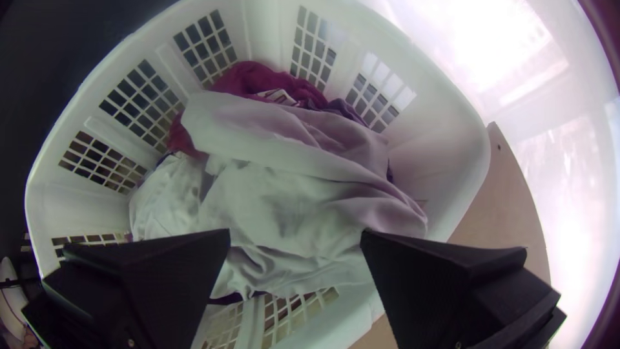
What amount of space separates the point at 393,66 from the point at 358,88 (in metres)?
0.076

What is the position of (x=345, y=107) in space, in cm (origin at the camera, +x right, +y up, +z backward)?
(7.5, 10.5, -31.3)

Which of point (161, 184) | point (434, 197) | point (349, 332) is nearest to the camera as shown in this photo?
point (349, 332)

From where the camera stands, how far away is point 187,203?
0.302 meters

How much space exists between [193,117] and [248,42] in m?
0.193

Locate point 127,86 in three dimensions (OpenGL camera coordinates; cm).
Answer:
(-24.0, 13.2, -23.3)

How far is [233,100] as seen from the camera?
0.226 meters

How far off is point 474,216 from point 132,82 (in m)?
0.453

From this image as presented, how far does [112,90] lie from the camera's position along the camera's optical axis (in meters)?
0.214

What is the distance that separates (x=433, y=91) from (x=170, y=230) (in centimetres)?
38.9

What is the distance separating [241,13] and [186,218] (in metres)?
0.324

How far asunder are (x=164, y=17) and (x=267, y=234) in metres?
0.300

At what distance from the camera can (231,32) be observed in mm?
291

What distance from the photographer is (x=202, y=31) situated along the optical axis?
256 mm

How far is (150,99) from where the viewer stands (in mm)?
286

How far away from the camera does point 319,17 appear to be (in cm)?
23.4

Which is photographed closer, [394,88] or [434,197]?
[434,197]

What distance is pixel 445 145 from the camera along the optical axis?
7.57 inches

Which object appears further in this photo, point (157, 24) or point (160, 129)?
point (160, 129)

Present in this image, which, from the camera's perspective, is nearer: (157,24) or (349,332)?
(349,332)

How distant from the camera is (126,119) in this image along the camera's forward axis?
0.273 metres

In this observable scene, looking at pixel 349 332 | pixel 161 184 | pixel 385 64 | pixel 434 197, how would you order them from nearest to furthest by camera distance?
pixel 349 332, pixel 434 197, pixel 385 64, pixel 161 184

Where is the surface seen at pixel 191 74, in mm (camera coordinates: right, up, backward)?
(-169, 172, -310)
